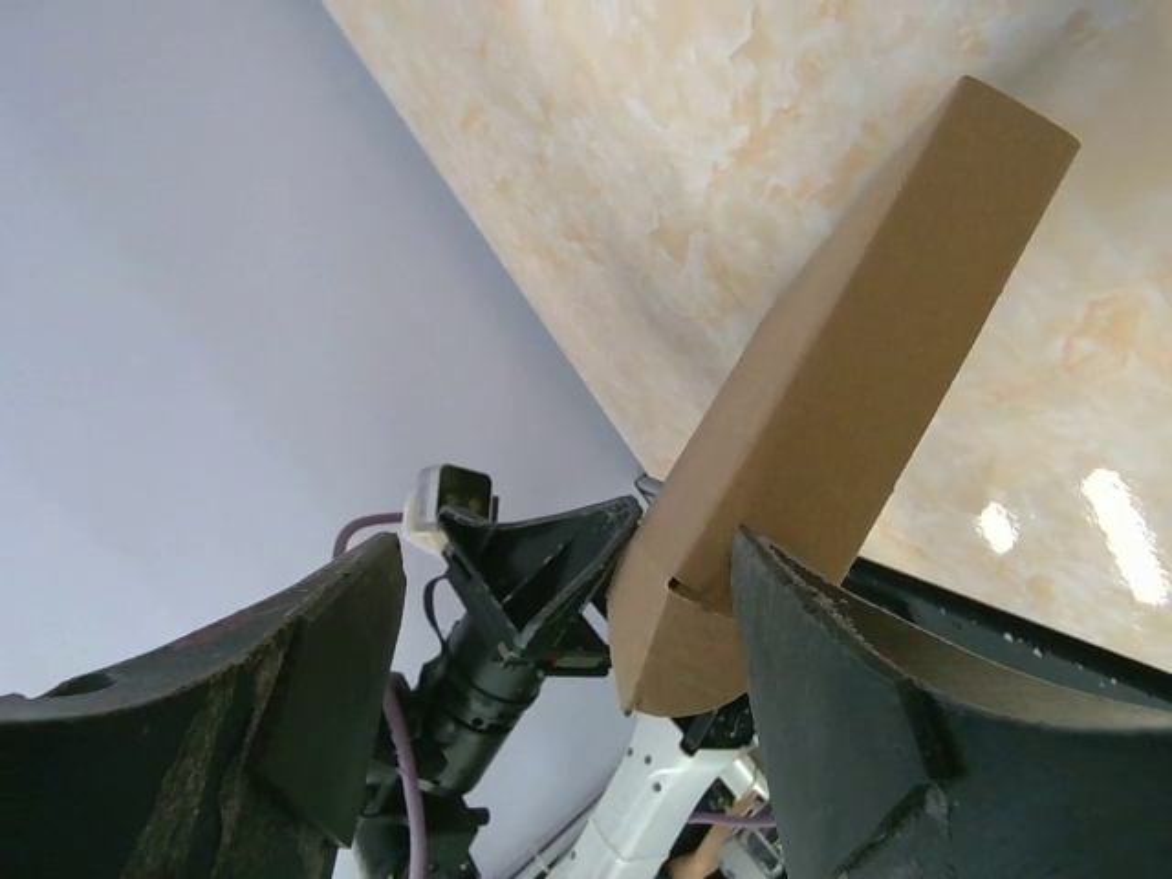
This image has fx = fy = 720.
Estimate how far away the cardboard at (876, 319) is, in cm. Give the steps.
Real size ≈ 15.3 cm
Opposite edges: (648, 711), (1006, 97)
Size in the image = √((1006 - 648)² + (711 - 97)²) = 711 px
Distance from the camera = focal length × real size / size in the image = 720 × 15.3 / 711 = 15.5 cm
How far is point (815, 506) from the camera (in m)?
0.148
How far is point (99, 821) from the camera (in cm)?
5.6
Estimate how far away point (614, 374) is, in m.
0.646
